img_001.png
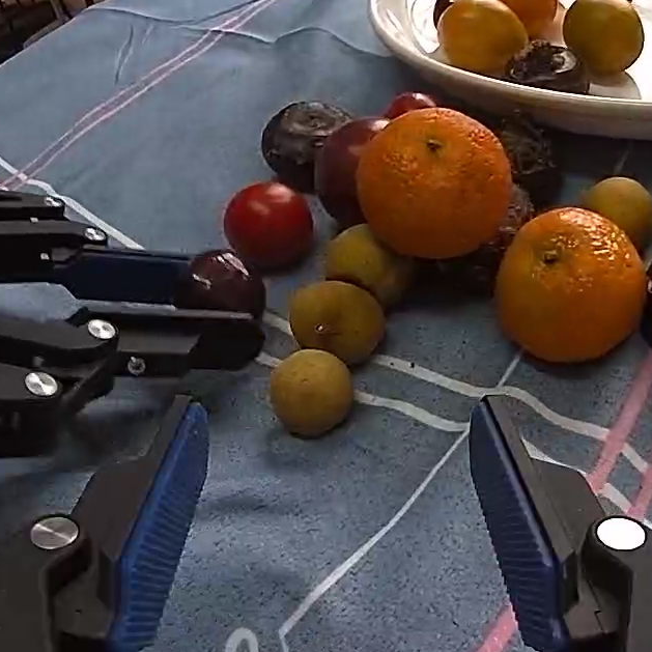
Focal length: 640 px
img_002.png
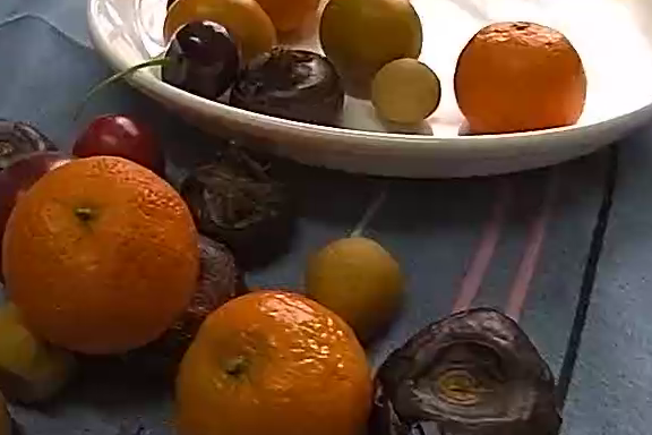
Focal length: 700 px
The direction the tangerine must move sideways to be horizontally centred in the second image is right.
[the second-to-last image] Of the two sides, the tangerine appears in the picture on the right.
